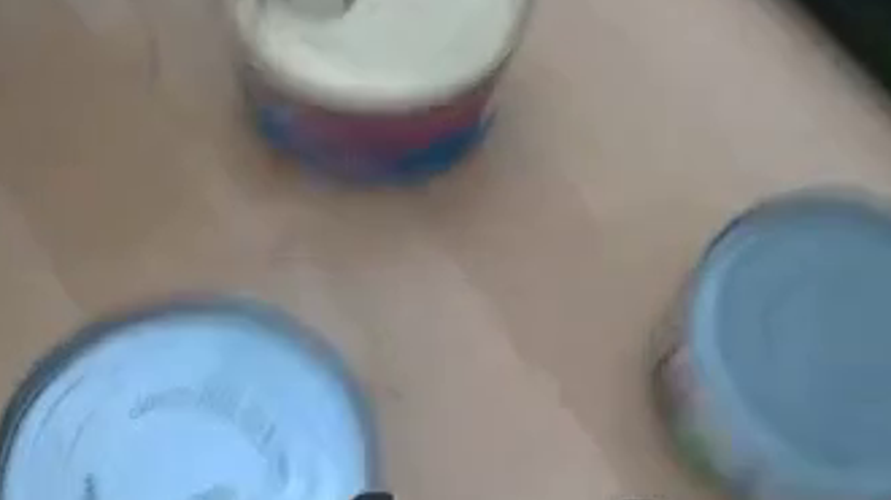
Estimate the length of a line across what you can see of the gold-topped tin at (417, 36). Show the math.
Physical span: about 7.3 cm
Edge pixels: (233, 36), (519, 36)
Span in pixels = 519 - 233 = 286 px
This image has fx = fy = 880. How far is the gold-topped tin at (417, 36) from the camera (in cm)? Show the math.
Depth = focal length * physical span / span in pixels = 880 * 7.3 / 286 = 22.5 cm
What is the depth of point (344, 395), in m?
0.198
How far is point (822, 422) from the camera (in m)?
0.204
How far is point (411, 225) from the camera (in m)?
0.251
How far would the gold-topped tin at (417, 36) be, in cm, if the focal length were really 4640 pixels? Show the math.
Depth = focal length * physical span / span in pixels = 4640 * 7.3 / 286 = 118.4 cm
